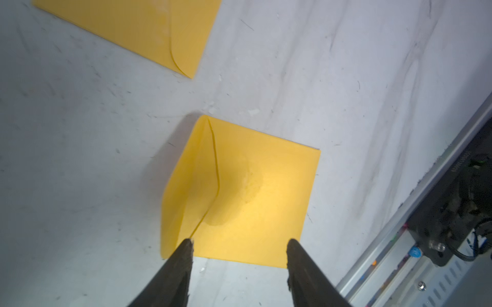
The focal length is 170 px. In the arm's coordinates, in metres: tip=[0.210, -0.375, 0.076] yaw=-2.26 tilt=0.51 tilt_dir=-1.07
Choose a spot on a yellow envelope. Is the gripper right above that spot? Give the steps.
Yellow envelope: pixel (252, 198)
Going straight down, the gripper lands at: (228, 212)
Error right in the picture ≈ 0.022 m
Error up in the picture ≈ 0.010 m
Picture right, in the arm's axes = (cos(yaw), sin(yaw)) = (cos(-2.26), sin(-2.26)) = (-0.636, -0.772)
Picture up, in the arm's axes = (-sin(yaw), cos(yaw)) = (0.772, -0.636)
Move = error right × picture right + error up × picture up = 0.022 × (-0.636, -0.772) + 0.010 × (0.772, -0.636) = (-0.006, -0.023) m
Target = tip + move = (0.210, -0.375) + (-0.006, -0.023) = (0.204, -0.398) m
Length of the move = √((-0.006)² + (-0.023)²) = 0.024 m
Lined up (within 0.02 m)? 0.024 ≥ 0.02, so no
